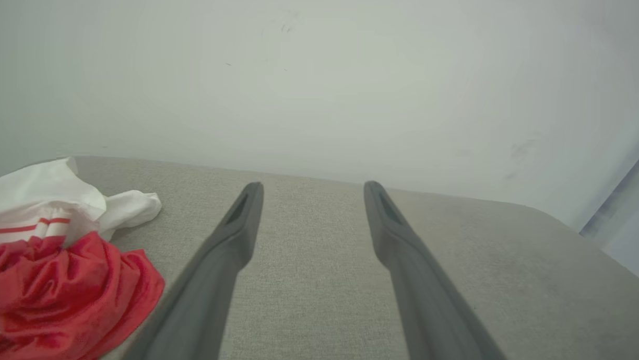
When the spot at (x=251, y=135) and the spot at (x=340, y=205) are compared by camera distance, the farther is the spot at (x=251, y=135).
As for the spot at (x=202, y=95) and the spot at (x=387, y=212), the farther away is the spot at (x=202, y=95).
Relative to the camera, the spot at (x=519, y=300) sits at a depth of 31.1 cm.
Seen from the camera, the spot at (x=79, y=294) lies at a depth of 16.6 cm.
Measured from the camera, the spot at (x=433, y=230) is 40.5 cm away.
